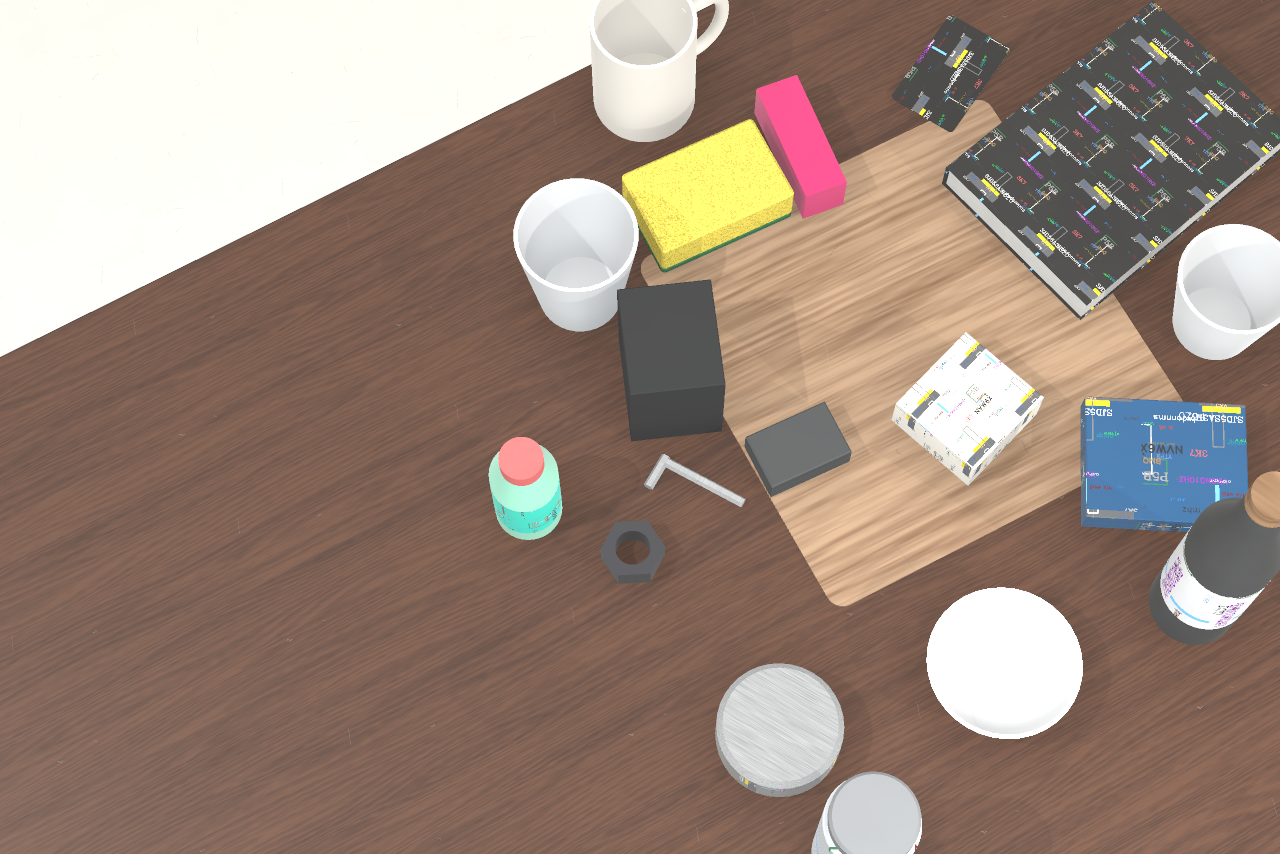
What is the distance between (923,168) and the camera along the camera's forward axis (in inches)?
67.59

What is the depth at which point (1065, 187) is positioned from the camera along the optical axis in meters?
1.68

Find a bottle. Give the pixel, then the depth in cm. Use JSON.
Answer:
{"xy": [1220, 565], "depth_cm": 145.3}

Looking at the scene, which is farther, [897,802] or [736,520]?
[736,520]

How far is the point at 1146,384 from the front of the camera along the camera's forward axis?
5.432 ft

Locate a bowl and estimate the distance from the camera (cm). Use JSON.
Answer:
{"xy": [1004, 663], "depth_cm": 158.2}

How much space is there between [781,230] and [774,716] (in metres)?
0.37

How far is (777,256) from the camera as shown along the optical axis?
1693mm

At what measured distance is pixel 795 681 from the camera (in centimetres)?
154.7

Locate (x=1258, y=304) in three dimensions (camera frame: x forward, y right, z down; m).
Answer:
(1.657, 0.442, -0.087)

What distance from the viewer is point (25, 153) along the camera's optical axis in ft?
8.86

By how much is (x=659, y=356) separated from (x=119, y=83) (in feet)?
4.49

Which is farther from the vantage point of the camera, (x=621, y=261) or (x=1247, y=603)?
(x=621, y=261)

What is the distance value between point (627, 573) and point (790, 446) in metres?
0.14

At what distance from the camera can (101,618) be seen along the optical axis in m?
1.60

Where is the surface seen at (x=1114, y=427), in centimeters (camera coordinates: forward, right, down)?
(162.0, 33.1, 0.0)

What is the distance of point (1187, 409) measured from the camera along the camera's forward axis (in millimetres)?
1625

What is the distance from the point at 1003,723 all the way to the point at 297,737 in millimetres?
477
